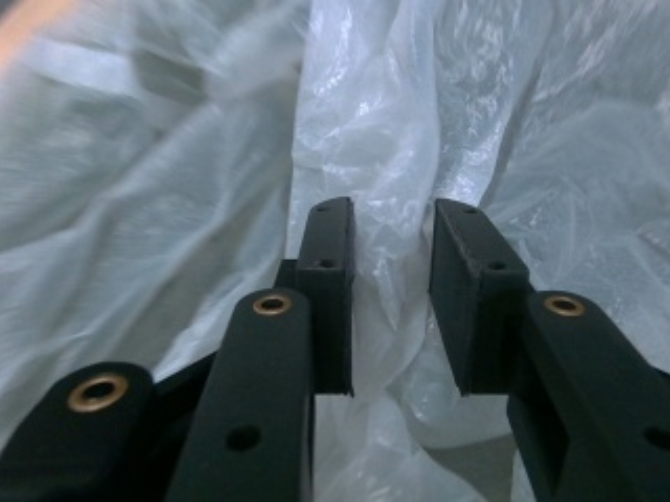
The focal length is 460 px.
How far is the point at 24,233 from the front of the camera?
0.31 m

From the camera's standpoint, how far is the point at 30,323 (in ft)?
0.93

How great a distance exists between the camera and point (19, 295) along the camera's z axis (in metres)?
0.29

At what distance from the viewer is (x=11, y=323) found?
0.928 feet

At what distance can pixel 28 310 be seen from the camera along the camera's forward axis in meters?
0.28
